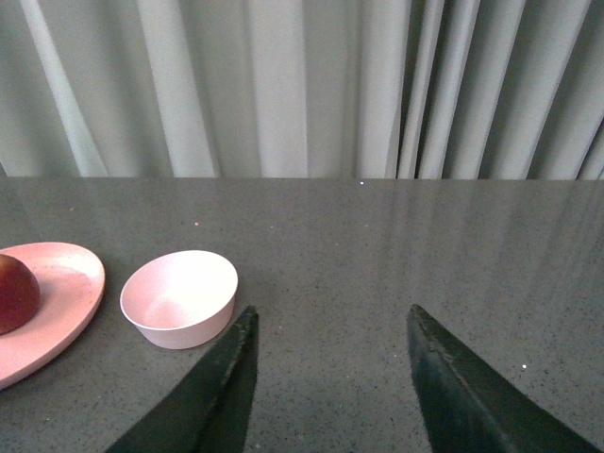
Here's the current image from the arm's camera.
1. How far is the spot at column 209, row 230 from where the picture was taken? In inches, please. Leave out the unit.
22.1
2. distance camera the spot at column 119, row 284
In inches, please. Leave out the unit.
18.1
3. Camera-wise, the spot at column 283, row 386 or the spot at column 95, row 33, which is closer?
spot at column 283, row 386
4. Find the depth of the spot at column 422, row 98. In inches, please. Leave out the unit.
23.8
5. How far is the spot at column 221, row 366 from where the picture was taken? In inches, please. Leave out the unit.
2.9
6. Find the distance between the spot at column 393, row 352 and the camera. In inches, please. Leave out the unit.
14.7
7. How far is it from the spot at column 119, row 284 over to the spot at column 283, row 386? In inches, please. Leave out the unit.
9.8
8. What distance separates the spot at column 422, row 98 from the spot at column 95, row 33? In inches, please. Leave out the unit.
20.9
